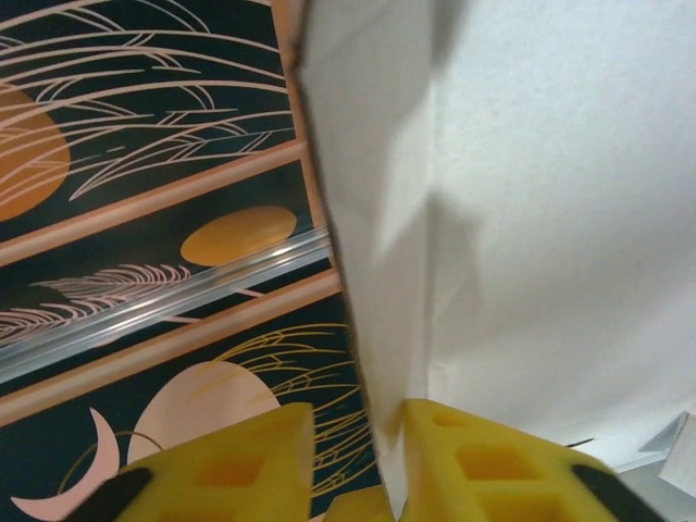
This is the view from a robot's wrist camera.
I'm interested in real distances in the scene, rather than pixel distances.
What's the length of the vector from the point at x=23, y=386 to the point at x=91, y=19?
Answer:
25 inches
Report the depth value at the point at x=21, y=23.
Answer:
11 inches
hey which is further back, the point at x=529, y=451 or the point at x=23, y=386
Answer:
The point at x=23, y=386
From where this photo was taken, how far away is the point at x=175, y=224?
Answer:
22 inches
Please tell me whether the point at x=91, y=19 or the point at x=227, y=46 is farther from the camera.
Answer:
The point at x=227, y=46
